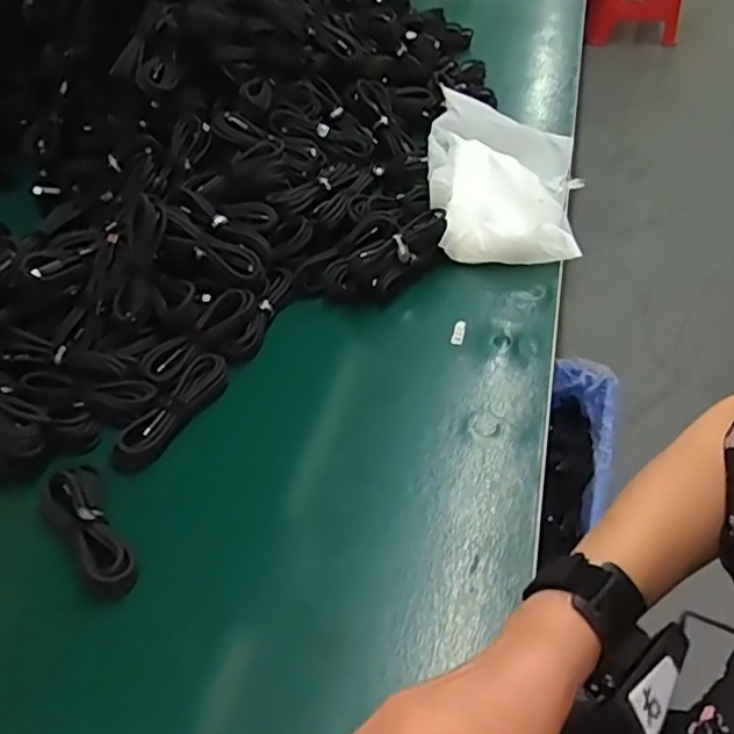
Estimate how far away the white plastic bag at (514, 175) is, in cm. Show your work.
Edges: (461, 93), (462, 264)
Actual span ≈ 18.8 cm
Apparent span = √((462 - 461)² + (264 - 93)²) = 171 px
Focal length ≈ 660 px
Depth = focal length · actual span / apparent span = 660 · 18.8 / 171 = 72.6 cm
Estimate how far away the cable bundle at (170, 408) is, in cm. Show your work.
Edges: (115, 469), (224, 360)
Actual span ≈ 12.2 cm
Apparent span = √((224 - 115)² + (469 - 360)²) = 154 px
Depth = focal length · actual span / apparent span = 660 · 12.2 / 154 = 52.3 cm
